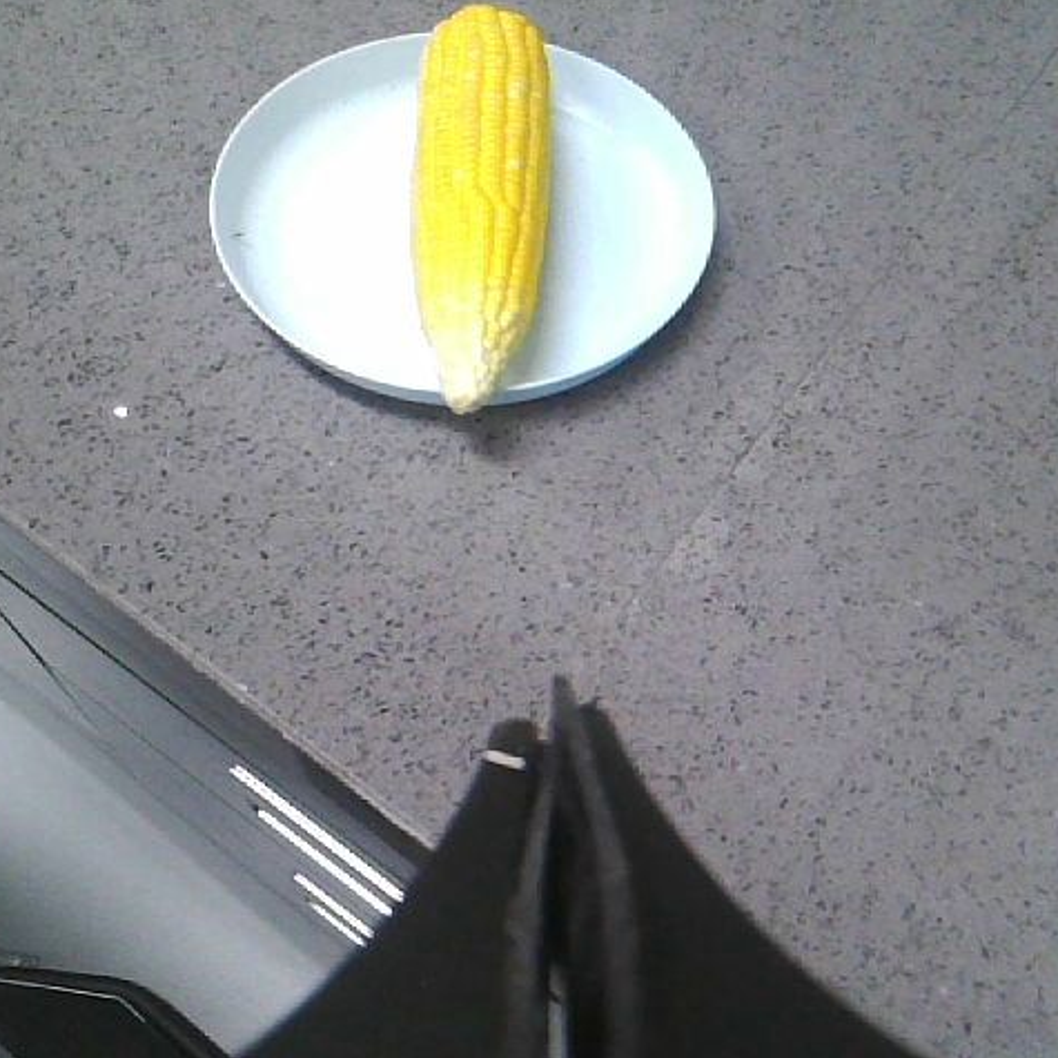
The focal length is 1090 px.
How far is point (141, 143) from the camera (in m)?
0.43
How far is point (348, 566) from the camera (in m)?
0.34
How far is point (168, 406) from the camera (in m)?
0.37
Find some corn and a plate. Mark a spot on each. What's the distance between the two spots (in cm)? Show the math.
Corn: pixel (482, 148), depth ≈ 37.2 cm
Plate: pixel (317, 159), depth ≈ 43.1 cm
Offset in the image plane ≈ 6.9 cm
Depth offset = 43.1 - 37.2 = 5.9 cm
Distance = √(offset in the image plane² + depth offset²) = √(6.9² + 5.9²) = 9.1 cm
